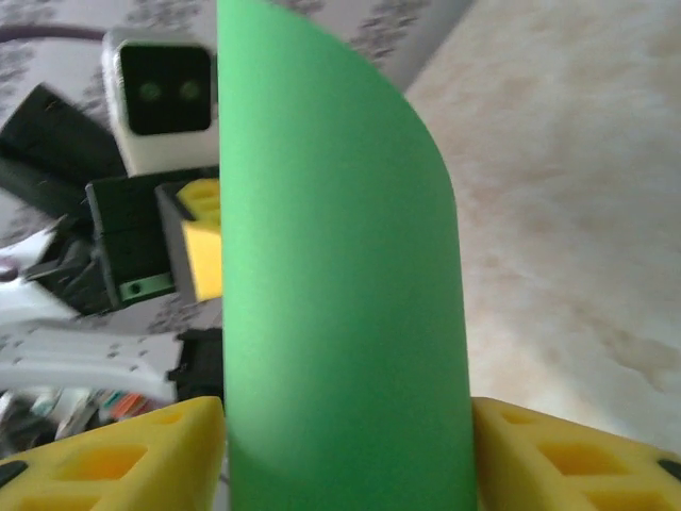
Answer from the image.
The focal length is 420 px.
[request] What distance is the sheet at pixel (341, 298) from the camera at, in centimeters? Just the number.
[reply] 7.5
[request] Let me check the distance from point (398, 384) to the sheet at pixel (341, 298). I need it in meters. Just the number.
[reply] 0.019
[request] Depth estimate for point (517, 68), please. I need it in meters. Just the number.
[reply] 0.492
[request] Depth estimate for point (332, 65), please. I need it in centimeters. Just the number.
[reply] 8.0
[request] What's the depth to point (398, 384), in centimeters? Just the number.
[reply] 7.5
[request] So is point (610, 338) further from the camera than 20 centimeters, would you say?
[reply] Yes
